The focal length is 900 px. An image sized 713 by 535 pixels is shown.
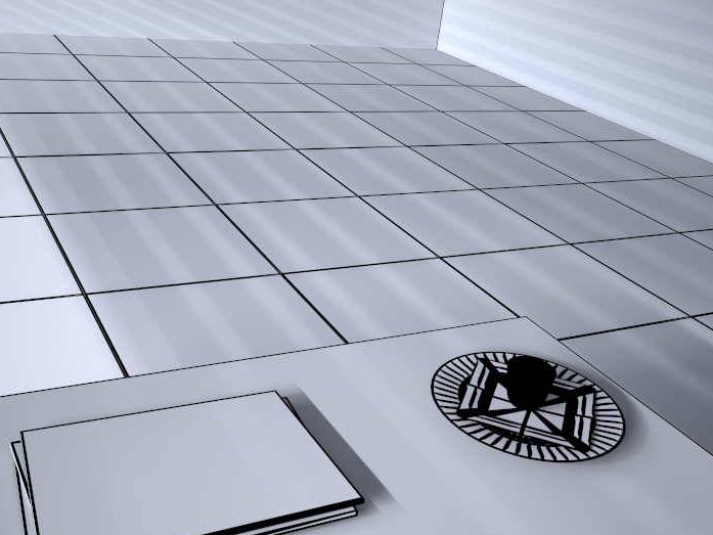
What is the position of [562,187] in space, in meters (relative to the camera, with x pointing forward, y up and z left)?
(4.09, 0.37, -0.94)

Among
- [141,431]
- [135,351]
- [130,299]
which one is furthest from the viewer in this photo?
[130,299]

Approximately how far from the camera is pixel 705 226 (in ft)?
12.6

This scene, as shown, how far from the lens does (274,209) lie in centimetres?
337

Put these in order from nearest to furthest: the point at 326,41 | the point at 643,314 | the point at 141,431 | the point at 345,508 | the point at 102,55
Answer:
the point at 345,508 → the point at 141,431 → the point at 643,314 → the point at 102,55 → the point at 326,41

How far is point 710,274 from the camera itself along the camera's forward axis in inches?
132

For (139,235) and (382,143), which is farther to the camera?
(382,143)

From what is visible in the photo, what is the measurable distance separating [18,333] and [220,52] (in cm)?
384

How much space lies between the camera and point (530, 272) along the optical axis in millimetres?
3133

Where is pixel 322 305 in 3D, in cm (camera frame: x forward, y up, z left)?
(270, -11, 10)

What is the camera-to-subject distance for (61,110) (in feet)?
13.6

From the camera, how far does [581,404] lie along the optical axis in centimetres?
156

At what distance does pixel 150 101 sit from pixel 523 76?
2811 millimetres

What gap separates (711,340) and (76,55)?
12.9 feet

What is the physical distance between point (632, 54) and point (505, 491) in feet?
14.7

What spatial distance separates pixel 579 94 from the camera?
5.72 metres

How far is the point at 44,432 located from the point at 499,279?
1973 millimetres

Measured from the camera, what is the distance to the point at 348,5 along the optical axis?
6538 mm

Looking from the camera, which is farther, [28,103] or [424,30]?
[424,30]

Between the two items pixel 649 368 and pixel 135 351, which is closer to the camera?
pixel 135 351

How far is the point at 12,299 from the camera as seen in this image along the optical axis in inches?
98.2

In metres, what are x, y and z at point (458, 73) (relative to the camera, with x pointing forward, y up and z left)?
(6.28, 1.38, -0.73)

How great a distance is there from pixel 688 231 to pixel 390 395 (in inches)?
103
